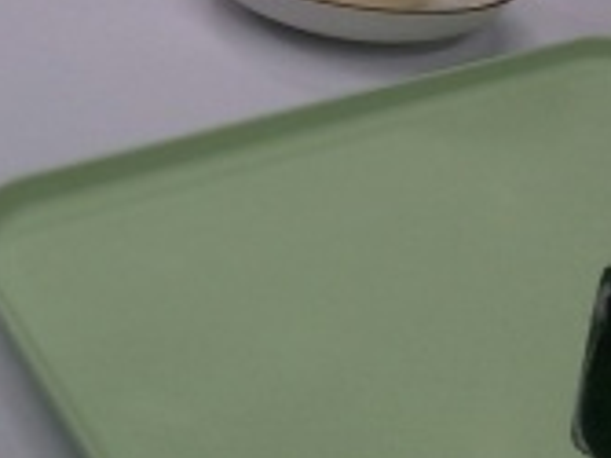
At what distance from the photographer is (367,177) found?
328 mm

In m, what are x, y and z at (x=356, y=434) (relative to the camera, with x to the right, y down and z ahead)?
(0.013, 0.056, 0.224)

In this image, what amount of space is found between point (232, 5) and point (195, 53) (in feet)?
0.22

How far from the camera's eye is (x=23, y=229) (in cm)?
26.1

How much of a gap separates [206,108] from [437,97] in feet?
0.35

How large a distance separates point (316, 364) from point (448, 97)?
0.637ft

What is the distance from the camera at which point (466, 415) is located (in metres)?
0.24

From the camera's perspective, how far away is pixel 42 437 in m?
0.20

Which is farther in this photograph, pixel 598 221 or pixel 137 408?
pixel 598 221

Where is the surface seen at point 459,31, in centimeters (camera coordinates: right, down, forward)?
(7.3, -9.9, 42.8)

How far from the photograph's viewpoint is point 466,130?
0.38 metres

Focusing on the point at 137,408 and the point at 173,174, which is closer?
the point at 137,408

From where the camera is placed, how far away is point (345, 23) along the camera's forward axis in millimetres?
405

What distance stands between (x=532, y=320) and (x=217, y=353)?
4.21 inches

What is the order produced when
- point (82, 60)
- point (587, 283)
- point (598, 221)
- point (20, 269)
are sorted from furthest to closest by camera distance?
point (82, 60) > point (598, 221) > point (587, 283) > point (20, 269)

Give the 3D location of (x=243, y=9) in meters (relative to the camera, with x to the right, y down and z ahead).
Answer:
(-0.036, -0.124, 0.455)

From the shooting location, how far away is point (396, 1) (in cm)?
44.1

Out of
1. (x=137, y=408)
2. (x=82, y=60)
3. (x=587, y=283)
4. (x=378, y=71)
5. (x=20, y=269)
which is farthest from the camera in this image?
(x=378, y=71)

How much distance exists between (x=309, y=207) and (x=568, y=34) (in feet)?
0.86

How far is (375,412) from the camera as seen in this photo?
0.762 feet

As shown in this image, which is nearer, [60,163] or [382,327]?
[382,327]

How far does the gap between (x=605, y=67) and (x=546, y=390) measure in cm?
25.4

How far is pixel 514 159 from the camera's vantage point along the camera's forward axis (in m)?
0.36
